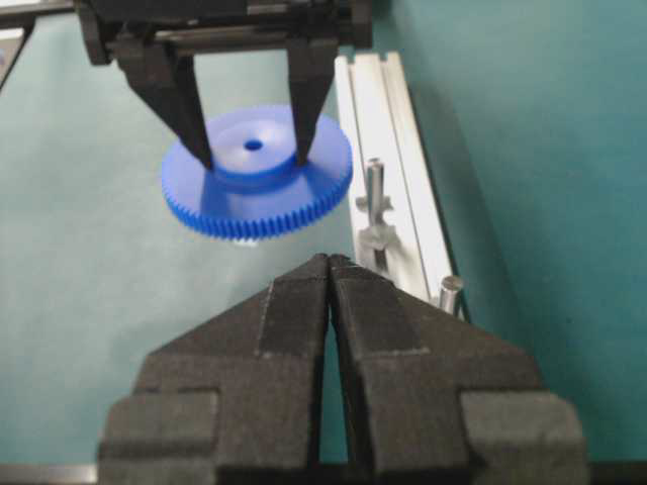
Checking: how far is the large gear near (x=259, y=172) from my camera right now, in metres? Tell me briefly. 0.330 m, roughly.
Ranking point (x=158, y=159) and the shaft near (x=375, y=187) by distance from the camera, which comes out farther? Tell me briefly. That's point (x=158, y=159).
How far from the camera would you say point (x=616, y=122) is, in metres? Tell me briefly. Approximately 0.556 m.
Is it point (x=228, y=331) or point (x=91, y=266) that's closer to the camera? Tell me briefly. That's point (x=228, y=331).
